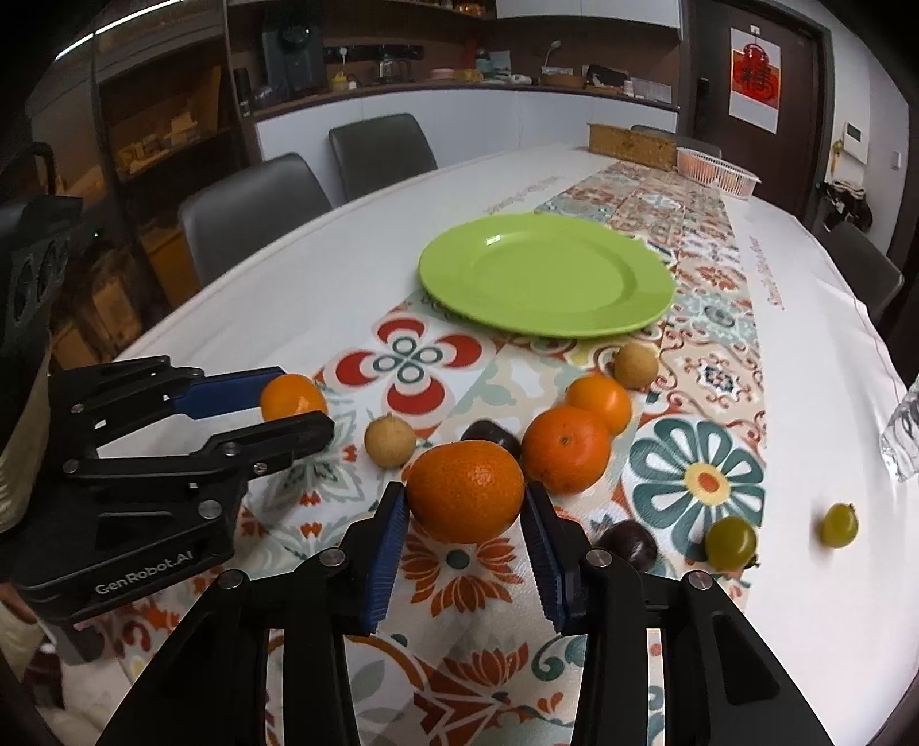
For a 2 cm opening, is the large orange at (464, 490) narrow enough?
No
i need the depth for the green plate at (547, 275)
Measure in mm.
About 287 mm
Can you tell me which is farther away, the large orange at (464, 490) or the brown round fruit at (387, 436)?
The brown round fruit
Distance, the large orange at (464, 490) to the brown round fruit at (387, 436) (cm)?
About 7 cm
